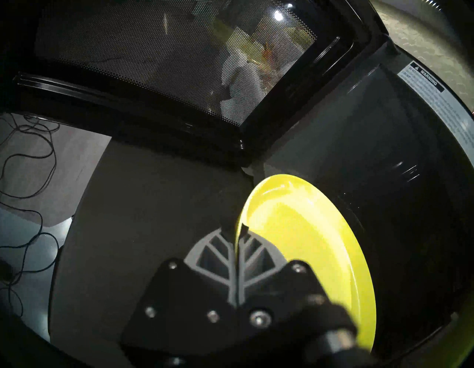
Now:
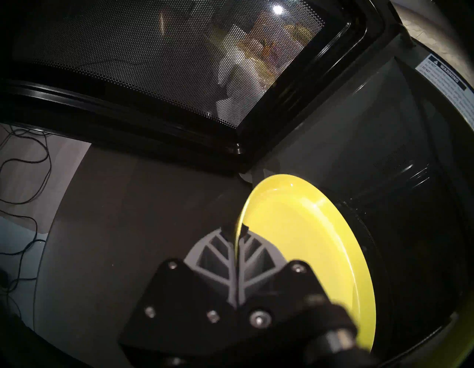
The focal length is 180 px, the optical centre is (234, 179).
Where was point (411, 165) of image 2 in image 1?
[401, 162]
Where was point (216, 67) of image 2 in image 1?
[220, 68]
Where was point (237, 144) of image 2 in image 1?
[240, 140]
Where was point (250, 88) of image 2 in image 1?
[252, 90]
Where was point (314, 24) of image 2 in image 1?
[312, 30]
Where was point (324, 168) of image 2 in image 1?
[319, 164]
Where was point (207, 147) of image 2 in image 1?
[209, 143]
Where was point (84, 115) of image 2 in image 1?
[94, 110]
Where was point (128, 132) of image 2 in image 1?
[136, 127]
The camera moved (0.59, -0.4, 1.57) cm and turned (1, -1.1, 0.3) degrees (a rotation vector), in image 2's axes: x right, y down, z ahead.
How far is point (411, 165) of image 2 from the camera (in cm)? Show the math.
Match in image 1: (401, 162)
Lens distortion: too large to triangulate
Estimated depth ≈ 31.3 cm
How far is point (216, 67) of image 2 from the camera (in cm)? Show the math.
Match in image 1: (220, 68)
Lens distortion: too large to triangulate
Estimated depth ≈ 16.7 cm
